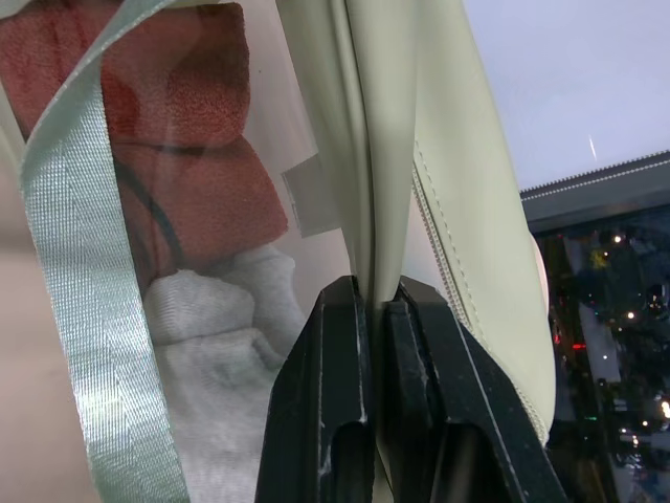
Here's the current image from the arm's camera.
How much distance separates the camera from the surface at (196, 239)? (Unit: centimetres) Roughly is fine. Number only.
15
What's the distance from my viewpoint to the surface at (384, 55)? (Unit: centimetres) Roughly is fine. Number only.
7
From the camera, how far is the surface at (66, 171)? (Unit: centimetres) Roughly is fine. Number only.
10
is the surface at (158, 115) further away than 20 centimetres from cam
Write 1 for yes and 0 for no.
0
